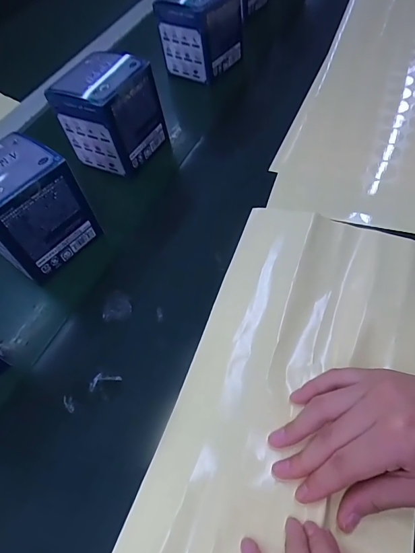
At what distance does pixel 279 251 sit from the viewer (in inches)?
12.71

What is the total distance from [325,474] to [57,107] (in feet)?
1.33

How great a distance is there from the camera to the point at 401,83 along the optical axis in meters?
0.98

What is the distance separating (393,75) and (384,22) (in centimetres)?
22.8

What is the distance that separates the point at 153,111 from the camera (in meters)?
0.42

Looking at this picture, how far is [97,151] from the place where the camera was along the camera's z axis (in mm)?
420

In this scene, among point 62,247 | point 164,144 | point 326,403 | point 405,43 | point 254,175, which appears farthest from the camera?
point 405,43

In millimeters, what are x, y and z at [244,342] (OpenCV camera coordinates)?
(28, 50, 289)

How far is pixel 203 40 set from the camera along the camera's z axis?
476mm

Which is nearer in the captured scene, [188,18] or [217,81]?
[188,18]

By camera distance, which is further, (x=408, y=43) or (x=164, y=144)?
(x=408, y=43)

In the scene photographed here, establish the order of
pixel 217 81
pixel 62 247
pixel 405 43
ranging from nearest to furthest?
pixel 62 247
pixel 217 81
pixel 405 43

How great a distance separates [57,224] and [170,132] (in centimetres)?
19.7

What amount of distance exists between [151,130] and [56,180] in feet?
0.50

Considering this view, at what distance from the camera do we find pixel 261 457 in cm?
25.6

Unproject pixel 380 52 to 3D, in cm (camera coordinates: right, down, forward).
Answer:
(38.7, -50.0, 85.1)

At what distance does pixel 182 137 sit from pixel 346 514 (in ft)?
1.36

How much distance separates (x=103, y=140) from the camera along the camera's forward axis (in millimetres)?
398

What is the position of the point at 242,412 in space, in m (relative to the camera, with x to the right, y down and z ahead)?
(0.024, 0.096, 0.269)

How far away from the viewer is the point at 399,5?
0.70m

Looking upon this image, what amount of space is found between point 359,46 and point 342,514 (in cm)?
90.1

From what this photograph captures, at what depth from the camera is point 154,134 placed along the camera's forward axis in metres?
0.44

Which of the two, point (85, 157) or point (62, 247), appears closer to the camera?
point (62, 247)
